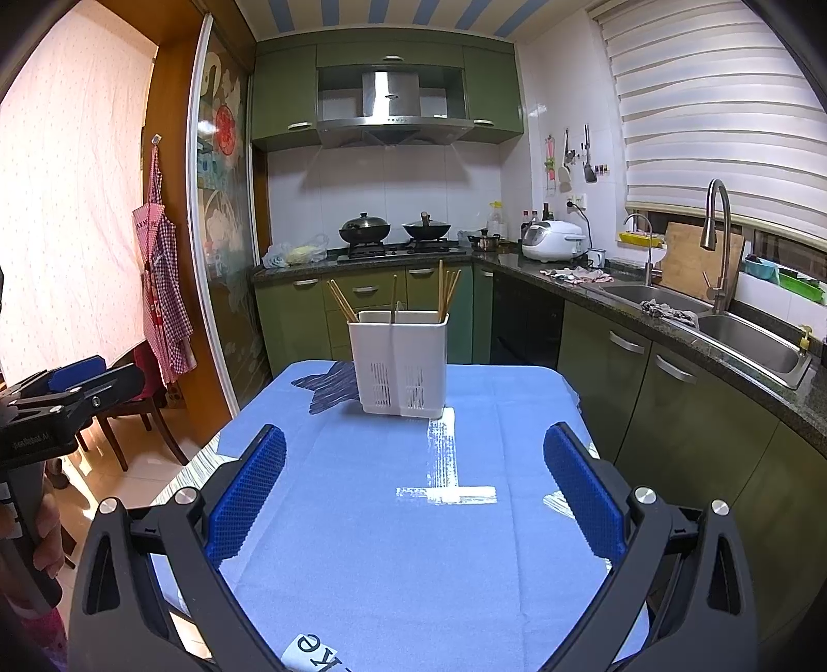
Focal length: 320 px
Look at the rice cooker: is the white utensil holder at (400,360) to its left or its right in the photo?
Answer:
left
depth check: moving the blue cloth at (403,582) to the rice cooker, does it go closer to the camera or farther from it?
Answer:
farther
Does the blue cloth at (403,582) appear to the left or to the right of the rice cooker in the frame?
Answer:
left
Thinking about the rice cooker, would the white utensil holder at (400,360) need to go farther away from the camera or closer to the camera to end up in the same spot?
Answer:
farther
The rice cooker won't move. To reach it, does the blue cloth at (403,582) go up or down in the image?
Answer:
up
Is the measured width of the white utensil holder at (400,360) below 0.09 m? Reply YES or NO.
Answer:
NO
To land on the rice cooker, should the white utensil holder at (400,360) move up or down on screen?
Answer:
up
